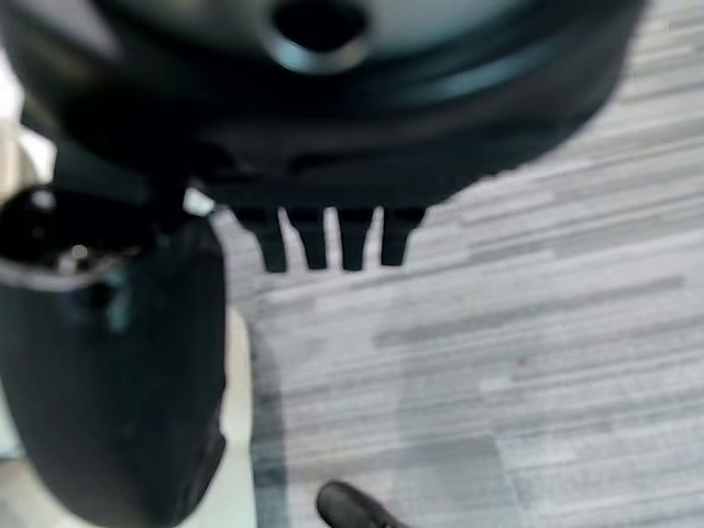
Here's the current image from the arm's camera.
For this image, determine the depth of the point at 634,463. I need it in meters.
0.483
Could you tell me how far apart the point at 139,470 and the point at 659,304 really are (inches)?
29.0
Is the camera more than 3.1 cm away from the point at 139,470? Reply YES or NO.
YES.
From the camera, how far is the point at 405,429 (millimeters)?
580
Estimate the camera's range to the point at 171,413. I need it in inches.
2.9
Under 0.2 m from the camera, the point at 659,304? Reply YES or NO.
NO.
